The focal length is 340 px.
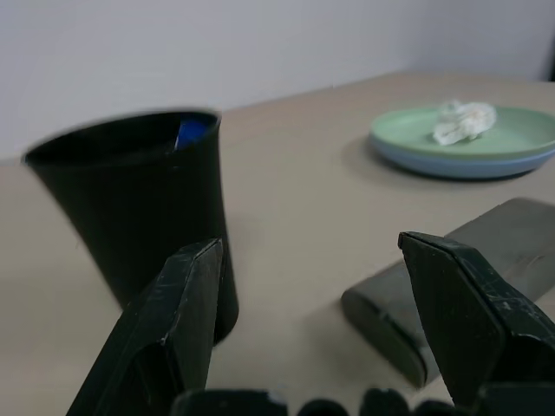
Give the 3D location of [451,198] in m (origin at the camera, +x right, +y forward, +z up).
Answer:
(0.146, 0.287, 0.010)

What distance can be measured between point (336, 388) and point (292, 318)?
0.05 m

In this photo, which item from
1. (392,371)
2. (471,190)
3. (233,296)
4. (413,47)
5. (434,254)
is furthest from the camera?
(413,47)

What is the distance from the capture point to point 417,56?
0.89 m

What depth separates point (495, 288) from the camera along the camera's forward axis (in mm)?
67

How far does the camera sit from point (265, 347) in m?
0.18

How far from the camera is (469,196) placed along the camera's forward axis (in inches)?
11.29

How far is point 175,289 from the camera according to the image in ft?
0.23

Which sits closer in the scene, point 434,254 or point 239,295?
point 434,254

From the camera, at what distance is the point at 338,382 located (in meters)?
0.15

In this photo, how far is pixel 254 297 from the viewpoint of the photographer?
0.21m

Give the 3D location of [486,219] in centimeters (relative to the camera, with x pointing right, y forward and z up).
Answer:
(13.2, 21.4, -0.6)

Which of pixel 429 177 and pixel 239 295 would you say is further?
pixel 429 177

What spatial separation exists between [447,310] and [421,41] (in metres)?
0.97

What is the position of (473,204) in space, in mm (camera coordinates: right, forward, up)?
(157, 274, 4)

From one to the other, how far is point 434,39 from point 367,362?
964mm

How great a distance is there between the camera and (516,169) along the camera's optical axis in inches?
11.90

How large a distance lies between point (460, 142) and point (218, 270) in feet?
1.19

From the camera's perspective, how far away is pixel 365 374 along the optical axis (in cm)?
15.5

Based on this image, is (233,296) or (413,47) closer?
(233,296)

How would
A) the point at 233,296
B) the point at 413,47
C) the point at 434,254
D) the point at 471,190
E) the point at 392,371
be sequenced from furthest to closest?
the point at 413,47 > the point at 471,190 > the point at 233,296 > the point at 392,371 > the point at 434,254

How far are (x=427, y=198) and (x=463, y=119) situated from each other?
14.3 centimetres

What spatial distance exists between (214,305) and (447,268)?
0.192 feet
